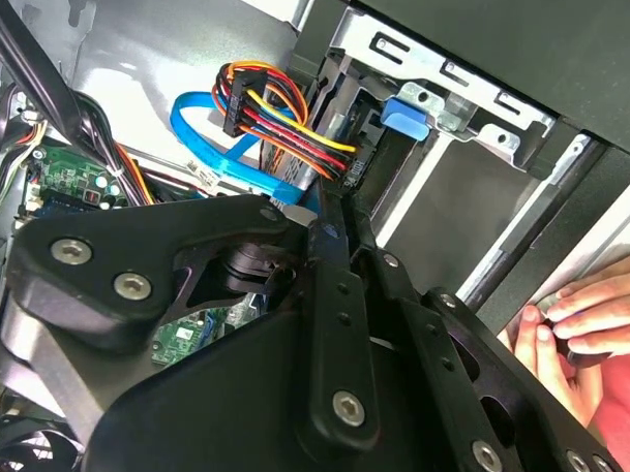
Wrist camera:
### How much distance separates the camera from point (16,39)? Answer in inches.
5.7 in.

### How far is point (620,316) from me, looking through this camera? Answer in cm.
35.3 cm.

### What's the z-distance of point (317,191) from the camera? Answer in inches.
6.2 in.

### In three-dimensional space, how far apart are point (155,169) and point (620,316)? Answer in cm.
39.2 cm.

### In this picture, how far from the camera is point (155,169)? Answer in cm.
25.8 cm.

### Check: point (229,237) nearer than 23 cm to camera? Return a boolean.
True

